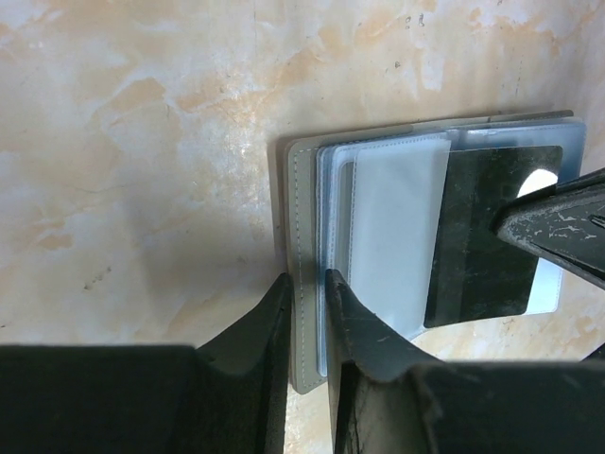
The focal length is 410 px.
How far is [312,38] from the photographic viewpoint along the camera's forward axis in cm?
13.2

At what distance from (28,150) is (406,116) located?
12.7 centimetres

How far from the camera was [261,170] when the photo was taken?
136 mm

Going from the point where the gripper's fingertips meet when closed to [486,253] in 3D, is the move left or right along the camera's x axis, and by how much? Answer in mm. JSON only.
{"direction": "right", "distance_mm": 81}

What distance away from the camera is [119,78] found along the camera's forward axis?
107 mm

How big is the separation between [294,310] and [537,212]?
10.8 cm

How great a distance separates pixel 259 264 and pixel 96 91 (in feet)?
0.24

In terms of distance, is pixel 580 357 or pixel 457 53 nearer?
pixel 457 53

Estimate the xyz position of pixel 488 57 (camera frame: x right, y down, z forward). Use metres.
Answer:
(0.081, -0.074, 0.176)

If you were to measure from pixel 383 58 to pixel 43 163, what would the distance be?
11.4 centimetres

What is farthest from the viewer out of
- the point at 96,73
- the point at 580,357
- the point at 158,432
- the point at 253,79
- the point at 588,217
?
the point at 580,357

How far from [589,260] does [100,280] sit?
7.39 inches

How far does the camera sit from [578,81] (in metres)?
0.22

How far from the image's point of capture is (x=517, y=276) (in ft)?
0.63

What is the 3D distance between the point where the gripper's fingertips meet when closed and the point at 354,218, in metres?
0.03

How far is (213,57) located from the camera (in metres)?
0.12

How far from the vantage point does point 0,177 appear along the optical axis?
0.10 metres

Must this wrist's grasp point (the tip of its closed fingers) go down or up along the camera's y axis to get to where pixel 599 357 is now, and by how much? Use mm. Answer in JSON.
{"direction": "down", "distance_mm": 96}

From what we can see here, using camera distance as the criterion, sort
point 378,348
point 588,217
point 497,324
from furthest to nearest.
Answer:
point 497,324
point 588,217
point 378,348

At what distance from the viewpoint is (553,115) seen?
21.1cm

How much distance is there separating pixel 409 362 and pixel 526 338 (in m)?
0.25

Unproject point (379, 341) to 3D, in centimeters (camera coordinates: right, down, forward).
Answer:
(1.6, 2.3, 8.2)

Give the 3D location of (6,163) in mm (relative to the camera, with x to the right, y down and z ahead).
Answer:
(-72, -16, 100)

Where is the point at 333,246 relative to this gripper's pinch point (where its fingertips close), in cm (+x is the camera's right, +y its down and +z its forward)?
(0.9, -1.2, 0.1)

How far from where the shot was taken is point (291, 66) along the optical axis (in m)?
0.13

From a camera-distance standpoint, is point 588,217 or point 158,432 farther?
point 588,217

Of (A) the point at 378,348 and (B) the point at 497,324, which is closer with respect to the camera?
(A) the point at 378,348
